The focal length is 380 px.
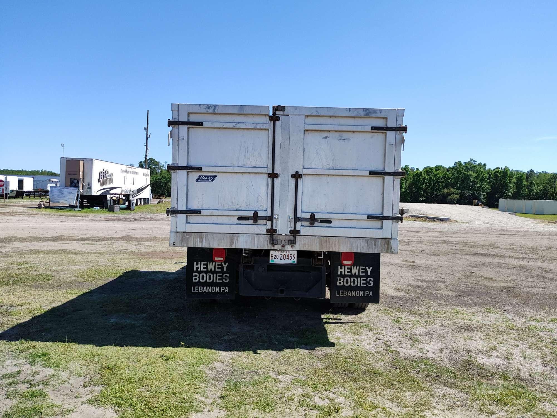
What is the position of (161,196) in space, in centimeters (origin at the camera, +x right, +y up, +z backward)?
(-1744, 180, -5675)

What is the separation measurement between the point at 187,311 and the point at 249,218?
201cm

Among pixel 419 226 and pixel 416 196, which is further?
pixel 416 196

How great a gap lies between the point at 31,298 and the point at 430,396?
6209mm

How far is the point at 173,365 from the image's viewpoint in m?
3.96

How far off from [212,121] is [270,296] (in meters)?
2.47

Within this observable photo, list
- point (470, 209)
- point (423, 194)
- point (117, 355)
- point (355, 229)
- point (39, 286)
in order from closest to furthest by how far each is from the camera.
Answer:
point (117, 355) → point (355, 229) → point (39, 286) → point (470, 209) → point (423, 194)

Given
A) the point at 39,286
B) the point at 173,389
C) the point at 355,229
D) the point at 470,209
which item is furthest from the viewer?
the point at 470,209

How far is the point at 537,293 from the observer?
7.77 m

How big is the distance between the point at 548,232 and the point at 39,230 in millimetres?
27276

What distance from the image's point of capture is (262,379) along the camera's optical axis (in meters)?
3.73

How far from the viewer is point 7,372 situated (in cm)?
372

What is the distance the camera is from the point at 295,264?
5.09 metres

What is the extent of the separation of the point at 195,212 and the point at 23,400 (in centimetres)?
260

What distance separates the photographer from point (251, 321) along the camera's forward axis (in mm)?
5547

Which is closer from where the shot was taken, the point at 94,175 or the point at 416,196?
the point at 94,175

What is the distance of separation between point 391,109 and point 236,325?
3.60 meters

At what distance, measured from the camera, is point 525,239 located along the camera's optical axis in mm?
18391

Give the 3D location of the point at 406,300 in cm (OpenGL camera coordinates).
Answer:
(237, -170, -707)

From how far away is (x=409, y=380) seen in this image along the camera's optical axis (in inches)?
151

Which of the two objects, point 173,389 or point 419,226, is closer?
point 173,389

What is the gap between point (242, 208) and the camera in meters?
5.02

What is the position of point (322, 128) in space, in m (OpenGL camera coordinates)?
(0.57, 1.05, -4.94)
